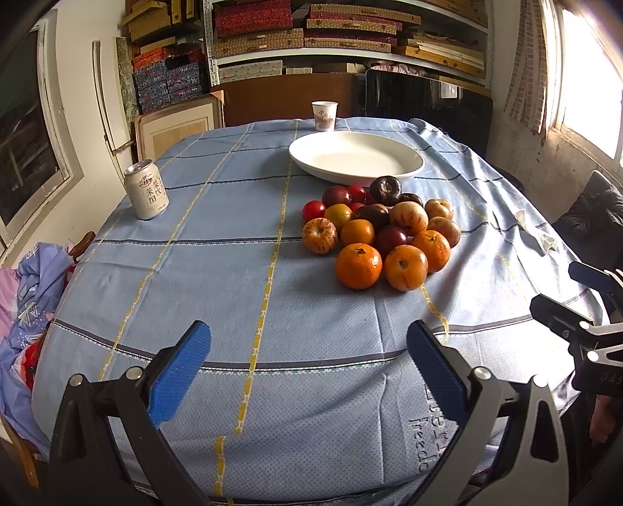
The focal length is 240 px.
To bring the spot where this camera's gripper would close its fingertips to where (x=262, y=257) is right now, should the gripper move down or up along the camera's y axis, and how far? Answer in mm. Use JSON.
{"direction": "up", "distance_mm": 33}

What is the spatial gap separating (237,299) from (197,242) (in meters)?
0.12

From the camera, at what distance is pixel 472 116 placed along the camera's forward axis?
1.12m

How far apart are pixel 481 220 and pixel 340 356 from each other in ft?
1.00

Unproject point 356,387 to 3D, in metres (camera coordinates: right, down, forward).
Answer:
(0.033, 0.092, 0.148)

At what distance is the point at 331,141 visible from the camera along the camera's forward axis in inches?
19.29

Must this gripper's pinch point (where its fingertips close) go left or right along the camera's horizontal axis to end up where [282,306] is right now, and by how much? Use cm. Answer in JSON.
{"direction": "left", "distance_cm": 2.3}

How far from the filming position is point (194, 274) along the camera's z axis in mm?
248

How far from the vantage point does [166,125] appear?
3.780ft

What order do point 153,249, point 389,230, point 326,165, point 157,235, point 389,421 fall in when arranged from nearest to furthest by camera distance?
point 389,421 < point 389,230 < point 153,249 < point 157,235 < point 326,165

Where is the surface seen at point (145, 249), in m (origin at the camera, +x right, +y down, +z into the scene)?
(-0.229, -0.010, 0.282)

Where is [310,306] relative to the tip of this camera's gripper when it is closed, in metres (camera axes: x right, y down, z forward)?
(0.002, 0.010, 0.083)

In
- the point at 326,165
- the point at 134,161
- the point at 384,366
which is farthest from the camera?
the point at 134,161

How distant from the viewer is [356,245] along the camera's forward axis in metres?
0.23

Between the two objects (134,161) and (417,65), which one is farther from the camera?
(134,161)

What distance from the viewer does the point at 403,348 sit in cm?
17.0

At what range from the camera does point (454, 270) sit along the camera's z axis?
0.23m

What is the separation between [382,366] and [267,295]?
0.12 metres

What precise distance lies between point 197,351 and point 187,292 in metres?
0.16

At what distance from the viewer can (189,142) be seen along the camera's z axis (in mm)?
616

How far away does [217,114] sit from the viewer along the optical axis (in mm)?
1172

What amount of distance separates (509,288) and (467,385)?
24.8cm

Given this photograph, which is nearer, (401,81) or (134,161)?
(401,81)

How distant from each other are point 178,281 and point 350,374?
7.98 inches

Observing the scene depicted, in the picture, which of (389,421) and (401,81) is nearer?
(389,421)

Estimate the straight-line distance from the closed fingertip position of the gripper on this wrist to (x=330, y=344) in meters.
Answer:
0.06

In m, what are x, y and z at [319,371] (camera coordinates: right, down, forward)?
(0.008, 0.084, 0.161)
